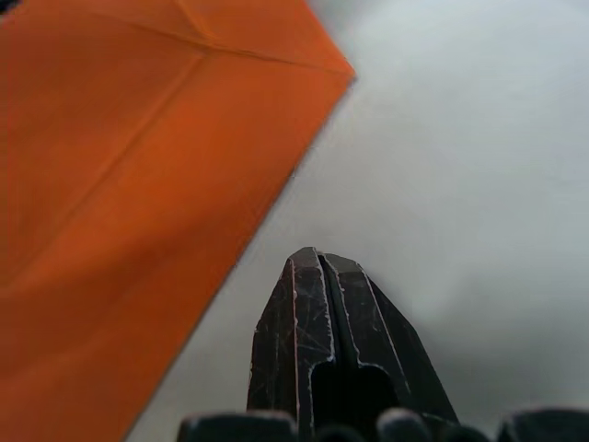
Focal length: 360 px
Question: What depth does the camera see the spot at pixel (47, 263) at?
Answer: 11.2 centimetres

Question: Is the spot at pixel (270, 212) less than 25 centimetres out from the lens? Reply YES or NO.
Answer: YES

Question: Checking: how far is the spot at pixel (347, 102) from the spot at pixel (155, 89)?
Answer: 6.8 centimetres

